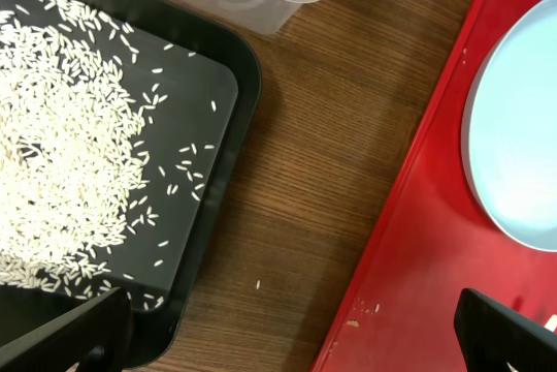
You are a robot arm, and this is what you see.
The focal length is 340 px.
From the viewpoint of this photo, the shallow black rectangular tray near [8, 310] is 18.6 cm away.
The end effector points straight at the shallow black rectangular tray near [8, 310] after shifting 16.2 cm left and 7.2 cm down.
